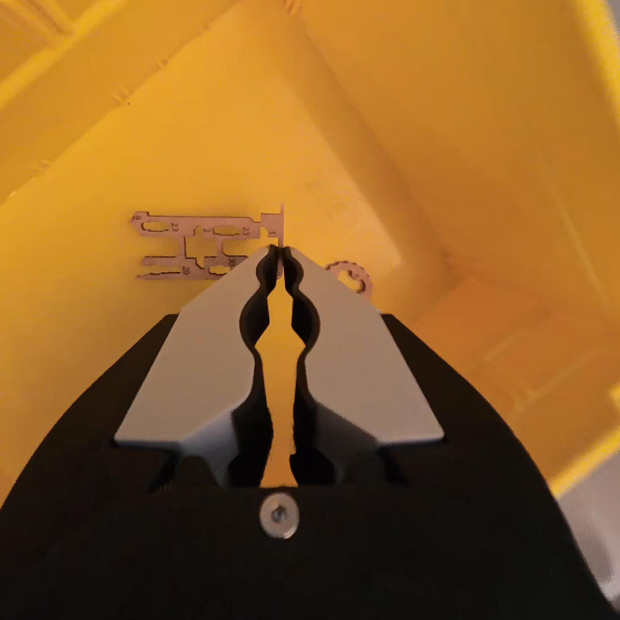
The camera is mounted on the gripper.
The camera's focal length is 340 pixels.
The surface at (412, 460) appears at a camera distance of 6.6 centimetres.
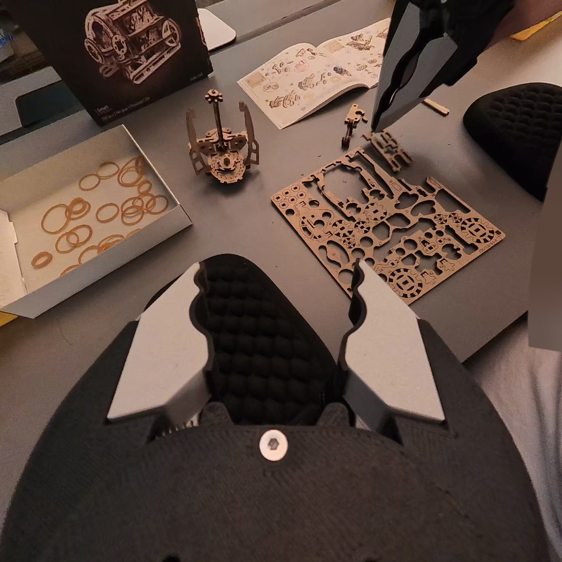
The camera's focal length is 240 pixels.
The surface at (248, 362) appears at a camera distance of 19.1 centimetres.
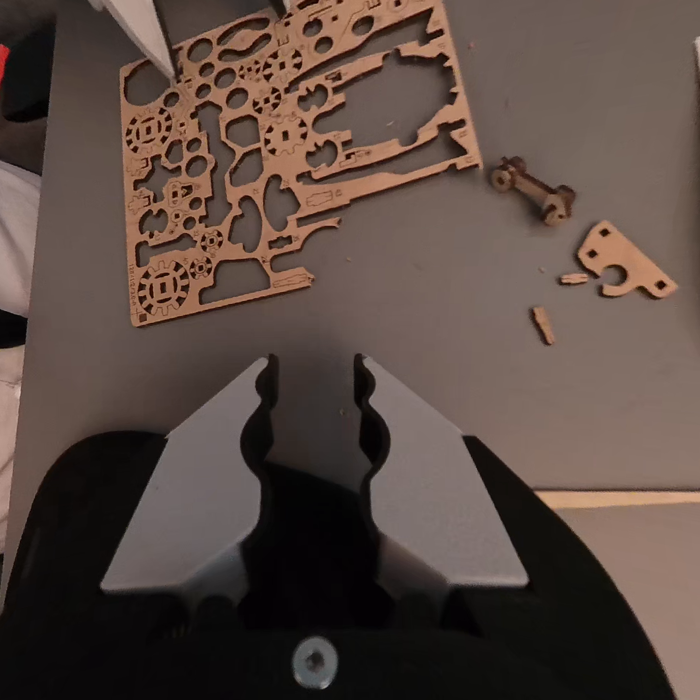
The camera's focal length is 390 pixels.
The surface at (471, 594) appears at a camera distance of 6.0 centimetres.
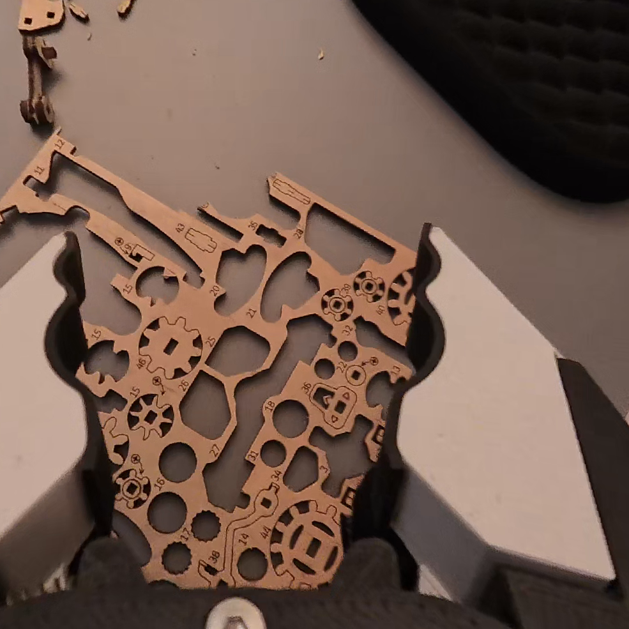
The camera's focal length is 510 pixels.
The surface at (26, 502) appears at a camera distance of 6.4 centimetres.
